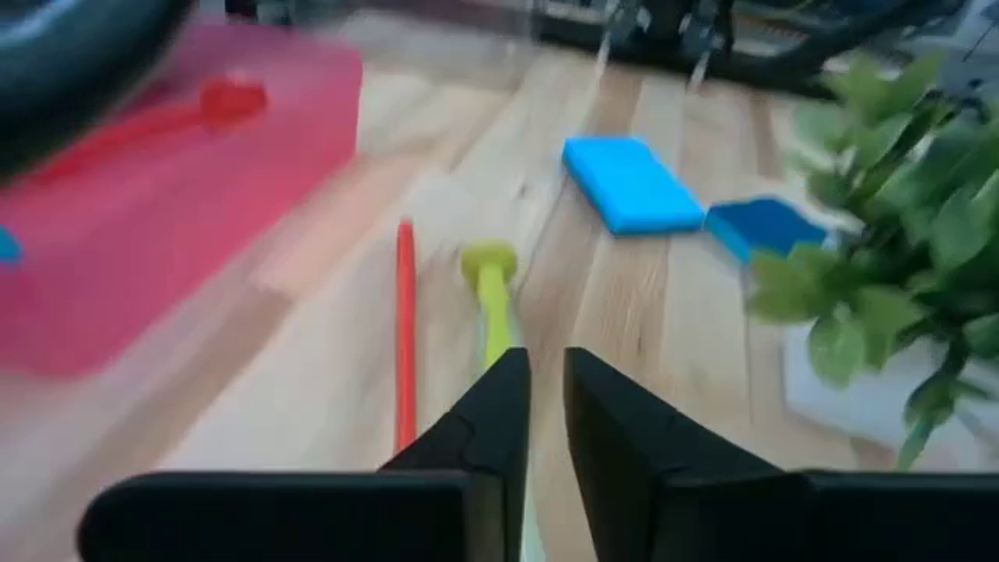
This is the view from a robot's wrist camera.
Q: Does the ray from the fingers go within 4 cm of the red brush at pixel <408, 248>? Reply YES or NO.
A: NO
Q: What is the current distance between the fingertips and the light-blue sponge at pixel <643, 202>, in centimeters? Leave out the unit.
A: 24.0
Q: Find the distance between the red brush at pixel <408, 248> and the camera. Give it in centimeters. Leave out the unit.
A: 27.5
